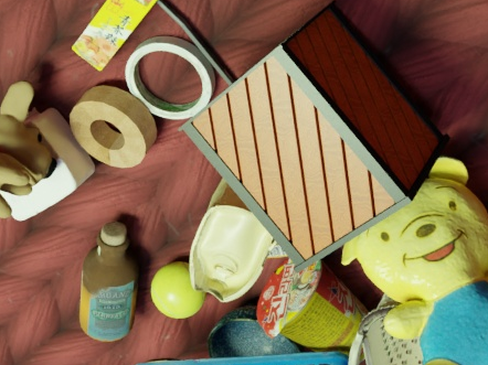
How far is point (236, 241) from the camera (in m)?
1.032
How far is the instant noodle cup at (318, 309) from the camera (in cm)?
112.7
